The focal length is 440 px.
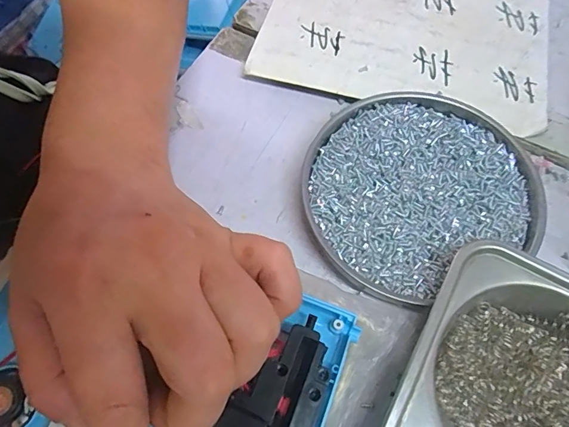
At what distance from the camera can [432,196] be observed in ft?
0.86

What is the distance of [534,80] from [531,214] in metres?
0.12

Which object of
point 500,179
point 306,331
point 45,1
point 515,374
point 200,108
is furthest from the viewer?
point 45,1

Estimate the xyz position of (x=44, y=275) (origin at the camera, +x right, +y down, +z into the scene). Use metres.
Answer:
(-0.080, 0.021, 0.146)

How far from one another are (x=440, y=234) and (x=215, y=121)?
0.17 meters

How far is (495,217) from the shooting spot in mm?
253

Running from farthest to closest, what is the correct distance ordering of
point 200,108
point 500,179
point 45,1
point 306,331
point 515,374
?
point 45,1 > point 200,108 > point 500,179 > point 515,374 > point 306,331

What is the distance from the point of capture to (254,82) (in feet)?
1.05

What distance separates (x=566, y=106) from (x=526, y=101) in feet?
0.09

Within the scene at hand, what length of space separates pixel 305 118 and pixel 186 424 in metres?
0.22

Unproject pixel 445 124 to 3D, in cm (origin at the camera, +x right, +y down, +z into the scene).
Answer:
(10.4, -5.7, 28.1)

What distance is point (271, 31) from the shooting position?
13.05 inches

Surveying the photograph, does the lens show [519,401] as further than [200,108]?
No

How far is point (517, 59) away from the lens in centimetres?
32.1

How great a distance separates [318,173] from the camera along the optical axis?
0.27 m

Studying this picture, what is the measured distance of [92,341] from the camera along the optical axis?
0.14 metres

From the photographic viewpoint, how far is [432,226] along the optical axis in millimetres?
255

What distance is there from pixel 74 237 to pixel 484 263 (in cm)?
18.7

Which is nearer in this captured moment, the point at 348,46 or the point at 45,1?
the point at 348,46

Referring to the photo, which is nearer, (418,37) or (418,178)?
(418,178)

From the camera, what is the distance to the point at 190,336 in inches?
5.47

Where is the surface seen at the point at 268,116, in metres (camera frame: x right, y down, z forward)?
(-0.011, -0.068, 0.307)

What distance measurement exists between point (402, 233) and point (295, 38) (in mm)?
173
